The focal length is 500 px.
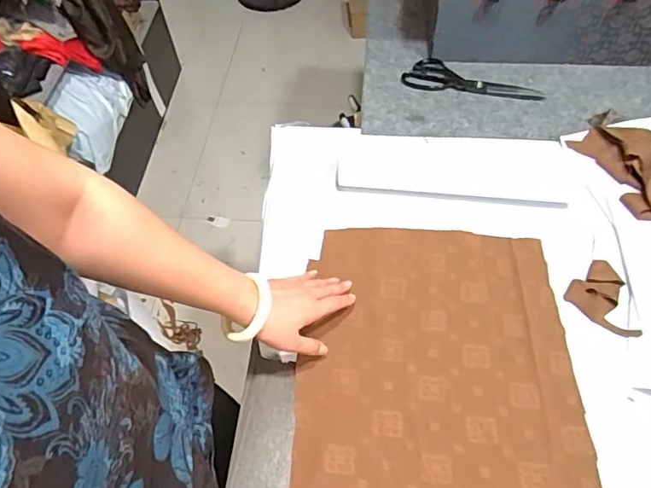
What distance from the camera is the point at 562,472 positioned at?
1.871 feet

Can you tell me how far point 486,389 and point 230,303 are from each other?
339mm

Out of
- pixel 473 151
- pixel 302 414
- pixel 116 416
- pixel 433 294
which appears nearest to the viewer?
pixel 116 416

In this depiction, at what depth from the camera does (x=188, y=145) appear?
209.9 cm

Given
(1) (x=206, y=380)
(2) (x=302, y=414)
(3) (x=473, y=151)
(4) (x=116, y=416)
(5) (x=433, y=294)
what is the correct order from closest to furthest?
(4) (x=116, y=416), (1) (x=206, y=380), (2) (x=302, y=414), (5) (x=433, y=294), (3) (x=473, y=151)

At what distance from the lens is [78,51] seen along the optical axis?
140.2cm

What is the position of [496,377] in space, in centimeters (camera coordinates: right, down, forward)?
(21.8, 17.0, 63.7)

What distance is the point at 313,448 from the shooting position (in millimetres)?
600

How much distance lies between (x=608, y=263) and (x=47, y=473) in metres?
0.74

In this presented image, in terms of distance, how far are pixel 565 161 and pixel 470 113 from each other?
0.18 meters

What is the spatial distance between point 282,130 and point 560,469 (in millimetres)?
666

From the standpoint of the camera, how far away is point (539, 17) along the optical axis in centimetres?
91.1

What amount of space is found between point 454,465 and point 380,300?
8.98 inches

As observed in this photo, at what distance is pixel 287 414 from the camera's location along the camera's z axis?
626 mm

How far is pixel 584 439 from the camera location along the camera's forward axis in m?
0.59

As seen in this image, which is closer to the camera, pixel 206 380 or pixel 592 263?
pixel 206 380

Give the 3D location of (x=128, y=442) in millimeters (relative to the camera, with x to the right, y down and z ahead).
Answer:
(-107, 107, 271)

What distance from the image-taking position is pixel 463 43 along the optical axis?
96.5cm

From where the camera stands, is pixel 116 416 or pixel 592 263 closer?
pixel 116 416

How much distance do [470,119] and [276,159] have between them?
14.06 inches

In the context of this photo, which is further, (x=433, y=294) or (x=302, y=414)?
(x=433, y=294)

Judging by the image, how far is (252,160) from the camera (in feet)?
6.66

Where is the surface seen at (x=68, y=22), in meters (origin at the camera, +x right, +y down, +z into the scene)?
(-0.692, -0.597, 1.350)
